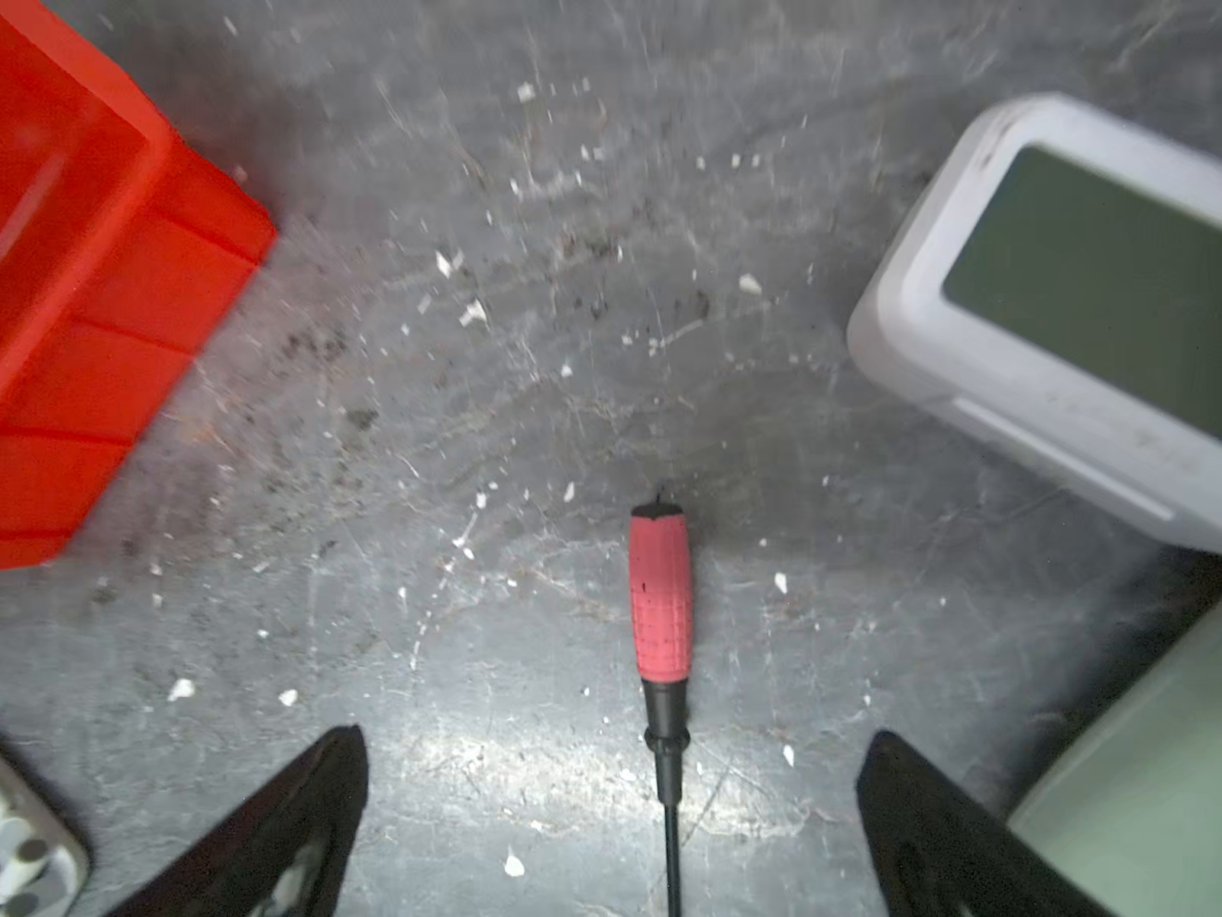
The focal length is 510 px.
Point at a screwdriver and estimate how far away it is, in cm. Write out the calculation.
Position in the image: (662, 600)
Endpoints: (655, 500), (679, 874)
Apparent span = sqrt((679 - 655)^2 + (874 - 500)^2) = 375 px
True span: about 12.8 cm
Distance = focal length * true span / apparent span = 510 * 12.8 / 375 = 17.4 cm
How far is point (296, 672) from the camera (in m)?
0.215
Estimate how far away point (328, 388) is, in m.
0.221
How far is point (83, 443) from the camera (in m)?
0.212
